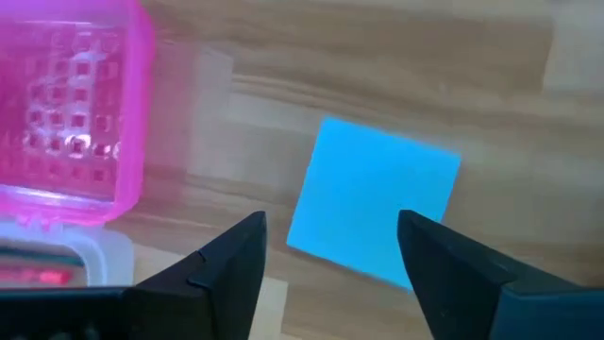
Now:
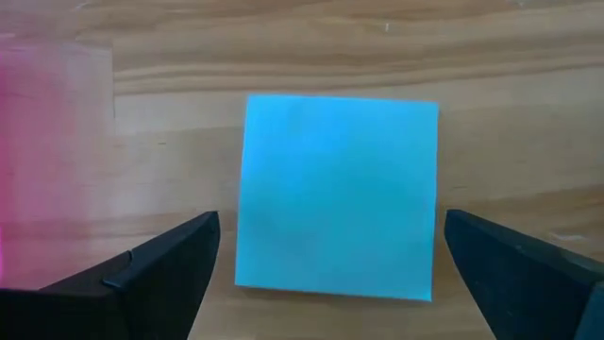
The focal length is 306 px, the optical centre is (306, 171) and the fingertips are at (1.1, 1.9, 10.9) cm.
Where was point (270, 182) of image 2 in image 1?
[327, 183]
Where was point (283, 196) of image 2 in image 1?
[334, 195]
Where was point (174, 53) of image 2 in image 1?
[277, 69]
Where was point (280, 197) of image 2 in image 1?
[331, 195]
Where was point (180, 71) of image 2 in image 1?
[279, 84]
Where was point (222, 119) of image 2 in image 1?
[302, 127]
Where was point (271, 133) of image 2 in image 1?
[335, 148]
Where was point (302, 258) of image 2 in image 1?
[335, 238]
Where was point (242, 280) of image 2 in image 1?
[291, 242]
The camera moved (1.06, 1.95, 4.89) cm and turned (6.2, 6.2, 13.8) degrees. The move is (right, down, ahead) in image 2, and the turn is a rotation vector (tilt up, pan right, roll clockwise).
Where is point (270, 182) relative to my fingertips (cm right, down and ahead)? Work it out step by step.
Match in image 1: (327, 183)
Lens distortion: small
With the camera's turn undone = (327, 183) rotated by (-6.2, -6.2, -13.8) degrees = (300, 215)
Shift in y = 215 - 182 = 33 px
Pixels from centre = 215 - 171 = 44 px
Depth = (focal length * move down - pixels from centre * move ahead) / shift = (306 * 1.95 - 44 * 4.89) / 33 = (596.7 - 215.16) / 33 = 381.54 / 33 = 11.6 cm
Right of the camera = (x - centre x) * depth / focal length = (270 - 306) * 11.6 / 306 = -1.4 cm
Down from the camera = (y - centre y) * depth / focal length = (182 - 171) * 11.6 / 306 = 0.4 cm
From the fingertips = (right, down, depth) - fingertips = (-1.4, 0.4, 11.6) - (1.1, 1.9, 10.9) = (-2.5, -1.5, 0.7) cm
Would closing now pinch that exact spot? maybe
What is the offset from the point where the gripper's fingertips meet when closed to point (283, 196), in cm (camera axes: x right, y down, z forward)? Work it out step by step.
Match in image 1: (334, 195)
Lens distortion: small
With the camera's turn undone = (334, 195) rotated by (-6.2, -6.2, -13.8) degrees = (310, 225)
Shift in y = 225 - 196 = 29 px
Pixels from centre = 225 - 171 = 54 px
Depth = (focal length * move down - pixels from centre * move ahead) / shift = (306 * 1.95 - 54 * 4.89) / 29 = (596.7 - 264.06) / 29 = 332.64 / 29 = 11.5 cm
Right of the camera = (x - centre x) * depth / focal length = (283 - 306) * 11.5 / 306 = -0.9 cm
Down from the camera = (y - centre y) * depth / focal length = (196 - 171) * 11.5 / 306 = 0.9 cm
From the fingertips = (right, down, depth) - fingertips = (-0.9, 0.9, 11.5) - (1.1, 1.9, 10.9) = (-2.0, -1.0, 0.6) cm
Would closing now pinch that exact spot? maybe
